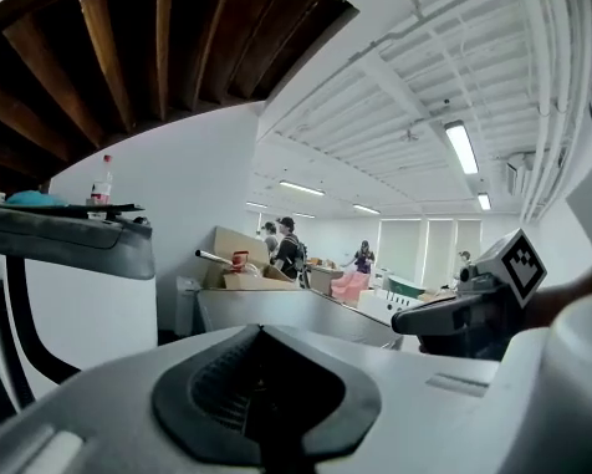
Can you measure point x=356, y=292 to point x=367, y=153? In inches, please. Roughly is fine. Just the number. 118
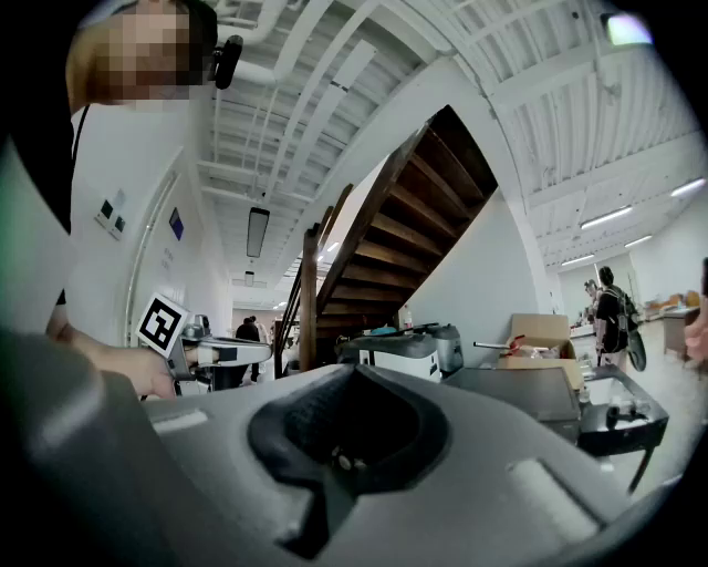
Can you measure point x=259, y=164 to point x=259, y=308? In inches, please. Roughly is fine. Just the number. 199
